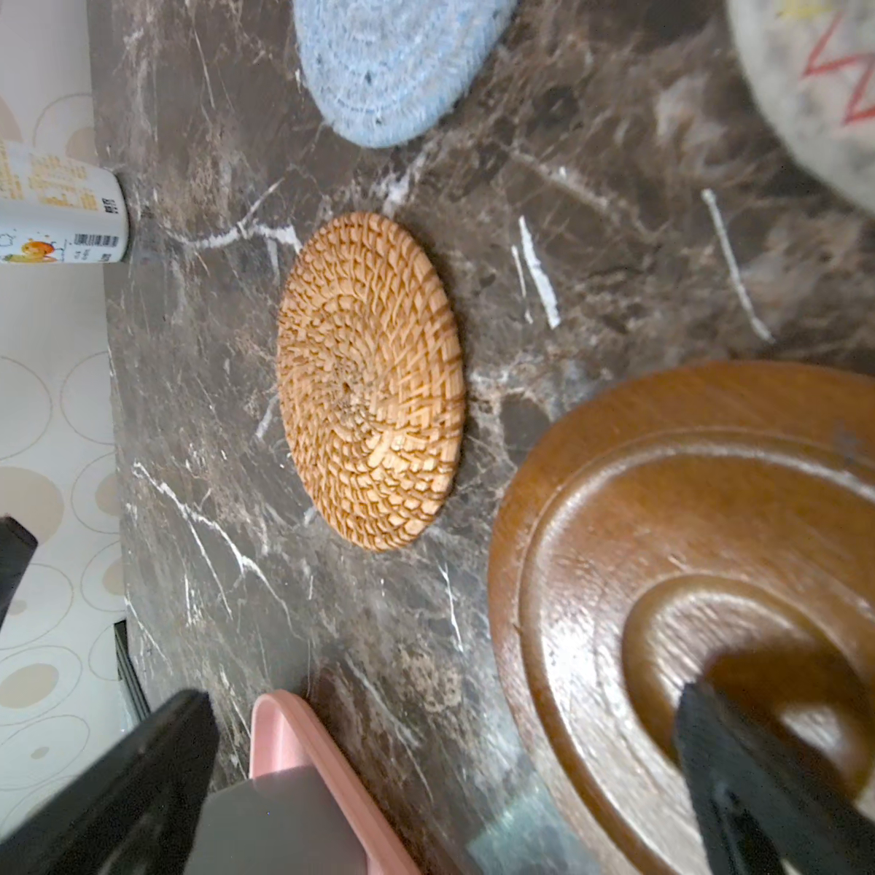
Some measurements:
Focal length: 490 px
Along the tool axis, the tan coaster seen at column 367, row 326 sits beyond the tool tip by 0.094 m.
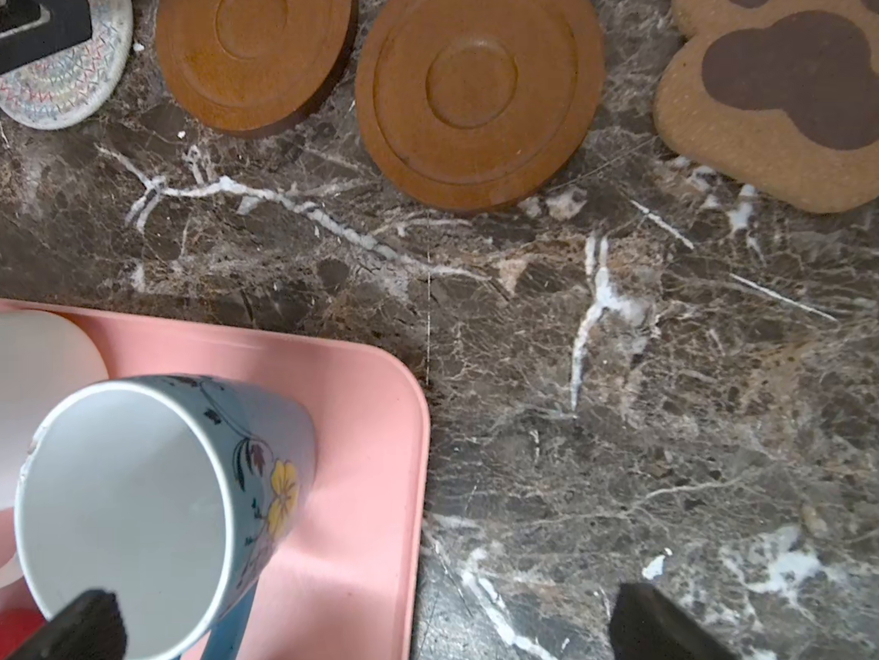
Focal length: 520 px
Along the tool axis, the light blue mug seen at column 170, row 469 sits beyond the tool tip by 0.113 m.
